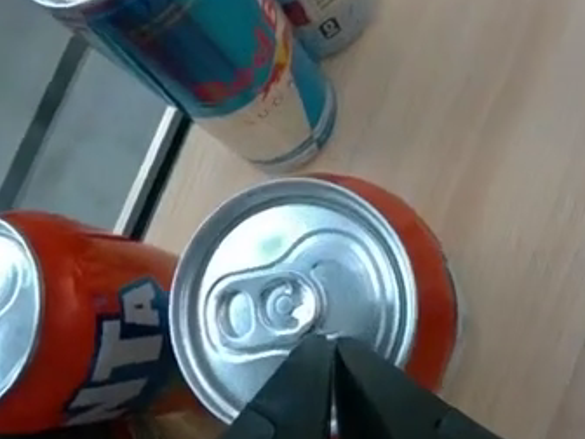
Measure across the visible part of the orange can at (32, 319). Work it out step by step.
Actual size: about 6.0 cm
Opposite edges: (31, 211), (35, 430)
Size in pixels = sqrt((35 - 31)^2 + (430 - 211)^2) = 219 px
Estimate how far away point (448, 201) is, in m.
0.228
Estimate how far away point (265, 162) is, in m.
0.243
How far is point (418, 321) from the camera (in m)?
0.112
